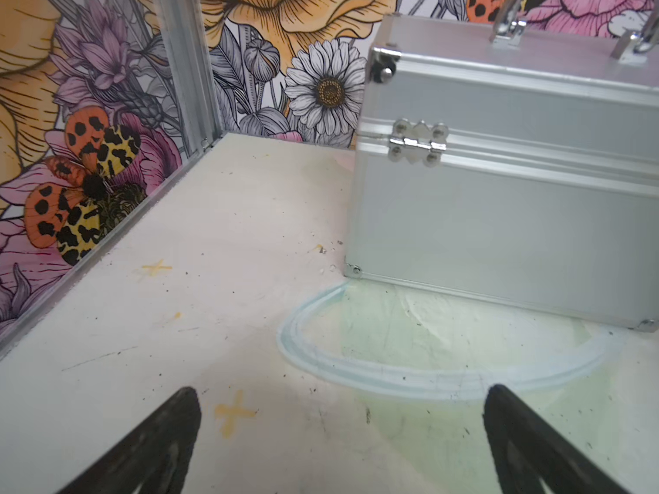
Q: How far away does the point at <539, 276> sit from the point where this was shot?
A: The point at <539, 276> sits about 8.1 in away.
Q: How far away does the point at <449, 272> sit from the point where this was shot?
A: The point at <449, 272> sits about 8.7 in away.
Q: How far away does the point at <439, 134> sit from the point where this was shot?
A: The point at <439, 134> sits about 6.3 in away.
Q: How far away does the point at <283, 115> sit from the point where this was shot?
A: The point at <283, 115> sits about 17.7 in away.
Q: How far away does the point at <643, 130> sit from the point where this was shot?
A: The point at <643, 130> sits about 5.4 in away.
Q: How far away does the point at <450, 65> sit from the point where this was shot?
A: The point at <450, 65> sits about 5.5 in away.
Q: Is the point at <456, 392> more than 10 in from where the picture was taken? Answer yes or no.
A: no
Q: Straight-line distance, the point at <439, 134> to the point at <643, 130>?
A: I get 3.9 in.
